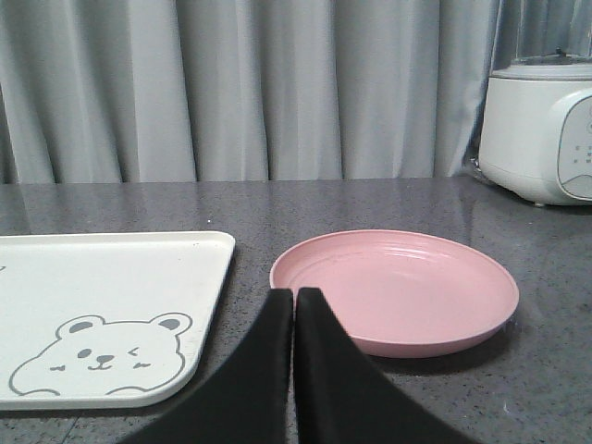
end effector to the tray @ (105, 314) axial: 22.4cm
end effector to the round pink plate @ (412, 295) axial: 23.5cm
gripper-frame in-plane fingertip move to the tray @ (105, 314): 15.2cm to the left, 14.6cm down
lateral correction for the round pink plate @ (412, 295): Right
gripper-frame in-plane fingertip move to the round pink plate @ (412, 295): 10.2cm to the right, 13.8cm down
